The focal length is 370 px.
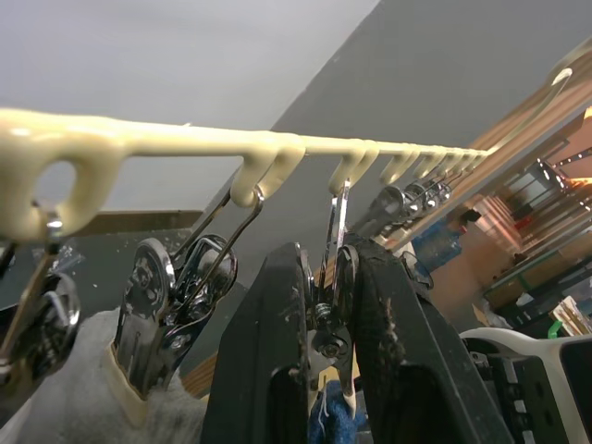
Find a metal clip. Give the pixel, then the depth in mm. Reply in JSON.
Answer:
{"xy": [335, 310], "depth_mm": 91}

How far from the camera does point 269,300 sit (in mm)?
72

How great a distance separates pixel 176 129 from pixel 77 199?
2.2 cm

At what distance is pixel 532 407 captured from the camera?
14.4 centimetres

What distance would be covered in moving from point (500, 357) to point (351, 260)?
11.2cm

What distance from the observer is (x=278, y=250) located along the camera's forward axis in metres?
0.091

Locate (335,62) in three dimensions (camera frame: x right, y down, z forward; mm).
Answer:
(108, -422, 978)

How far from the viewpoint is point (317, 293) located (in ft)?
0.310

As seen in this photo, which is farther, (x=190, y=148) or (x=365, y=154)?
(x=365, y=154)

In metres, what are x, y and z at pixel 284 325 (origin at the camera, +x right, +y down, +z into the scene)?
(-0.002, 0.019, 0.065)

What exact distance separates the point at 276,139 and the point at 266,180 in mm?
14

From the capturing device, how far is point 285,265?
0.084 meters

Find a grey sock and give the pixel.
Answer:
[73, 408]

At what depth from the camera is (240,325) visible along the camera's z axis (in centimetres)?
6.8

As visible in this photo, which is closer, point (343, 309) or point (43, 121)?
point (43, 121)

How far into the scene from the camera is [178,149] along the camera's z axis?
0.071m

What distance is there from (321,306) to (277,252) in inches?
0.70

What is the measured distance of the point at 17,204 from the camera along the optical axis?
0.062 m

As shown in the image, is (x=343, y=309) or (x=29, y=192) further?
(x=343, y=309)
